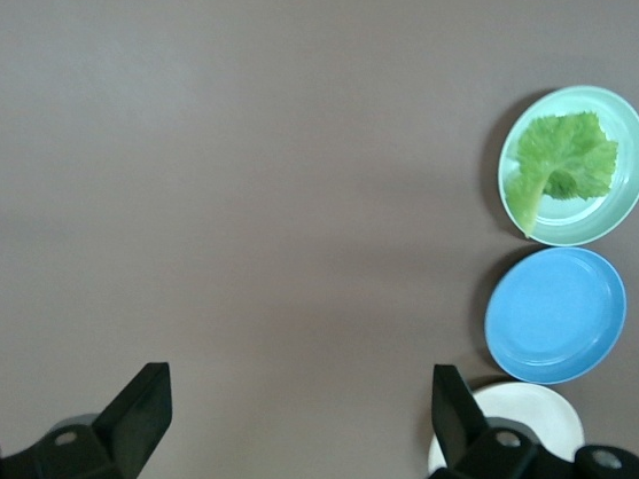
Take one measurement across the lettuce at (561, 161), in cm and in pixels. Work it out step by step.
True span ≈ 14.3 cm
Endpoints: (505, 191), (606, 138)
Apparent span = sqrt((606 - 505)^2 + (191 - 138)^2) = 114 px
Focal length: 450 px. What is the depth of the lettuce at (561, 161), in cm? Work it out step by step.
Distance from the camera = focal length * true span / apparent span = 450 * 14.3 / 114 = 56.4 cm
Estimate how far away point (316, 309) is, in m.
0.58
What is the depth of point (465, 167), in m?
0.56
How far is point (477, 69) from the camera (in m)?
0.54
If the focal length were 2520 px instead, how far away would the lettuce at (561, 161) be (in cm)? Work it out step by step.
Distance from the camera = focal length * true span / apparent span = 2520 * 14.3 / 114 = 316.1 cm
